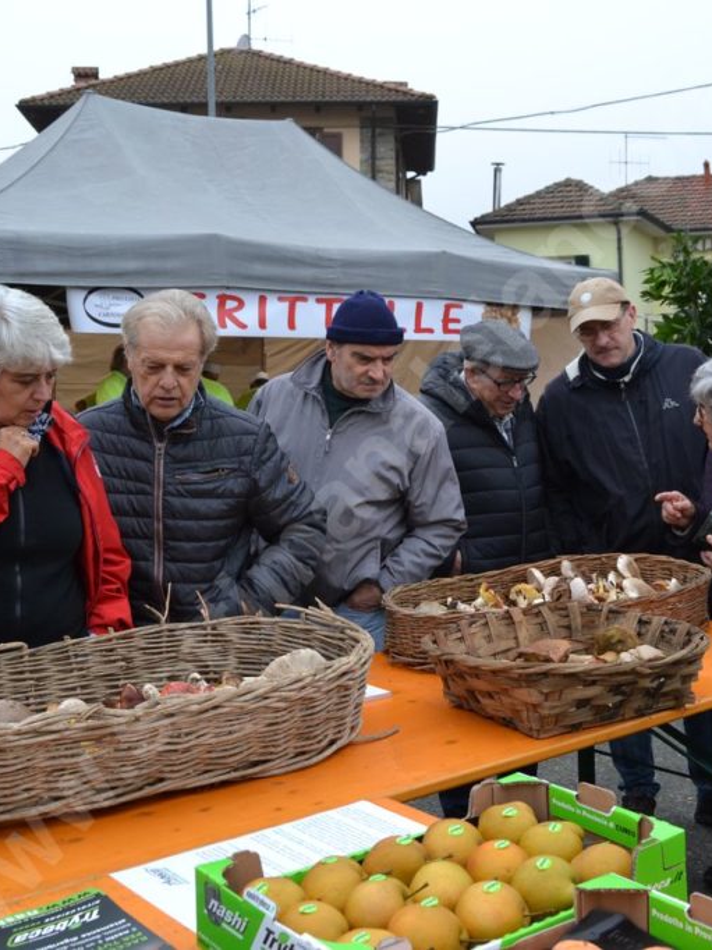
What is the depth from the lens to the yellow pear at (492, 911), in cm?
128.0
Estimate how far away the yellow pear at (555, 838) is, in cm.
146.0
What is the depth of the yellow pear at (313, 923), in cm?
125.6
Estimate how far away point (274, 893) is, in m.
1.312
